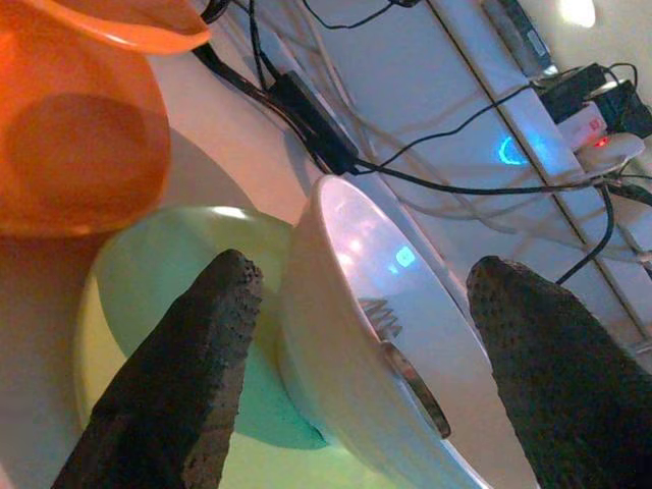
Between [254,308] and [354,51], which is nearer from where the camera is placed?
[254,308]

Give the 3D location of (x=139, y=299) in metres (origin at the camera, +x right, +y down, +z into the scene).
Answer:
(-0.064, 0.018, 0.140)

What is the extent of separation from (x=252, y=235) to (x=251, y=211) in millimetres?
14

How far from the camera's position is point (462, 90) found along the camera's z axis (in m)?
0.477

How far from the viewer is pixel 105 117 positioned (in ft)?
0.645

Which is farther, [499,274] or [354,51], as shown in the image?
[354,51]

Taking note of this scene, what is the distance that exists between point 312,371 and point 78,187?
114 mm

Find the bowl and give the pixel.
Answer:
[346, 335]

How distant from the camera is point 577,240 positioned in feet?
1.718

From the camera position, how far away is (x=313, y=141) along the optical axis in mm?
471

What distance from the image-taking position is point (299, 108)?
46.8 centimetres

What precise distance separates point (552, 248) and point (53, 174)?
1.793 ft

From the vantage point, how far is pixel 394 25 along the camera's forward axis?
1.536 ft

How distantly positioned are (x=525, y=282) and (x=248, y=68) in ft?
1.449

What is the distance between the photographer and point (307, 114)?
1.541 ft

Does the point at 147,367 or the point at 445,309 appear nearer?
the point at 147,367

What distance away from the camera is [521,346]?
3.08 inches

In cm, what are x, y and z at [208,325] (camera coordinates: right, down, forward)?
(-2.0, 1.3, 6.9)
